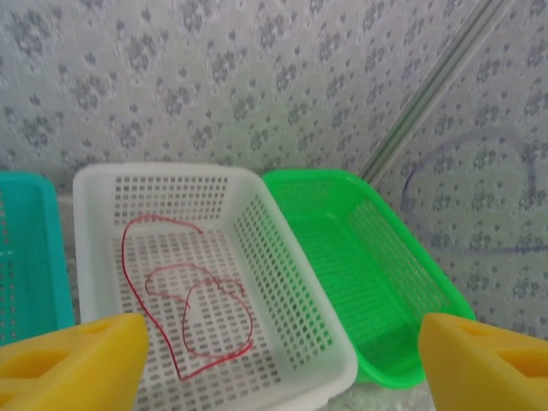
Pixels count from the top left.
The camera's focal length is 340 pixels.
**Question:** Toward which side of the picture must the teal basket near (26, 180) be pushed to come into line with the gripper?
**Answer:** right

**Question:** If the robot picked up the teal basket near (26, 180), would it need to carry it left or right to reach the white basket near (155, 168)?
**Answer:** right

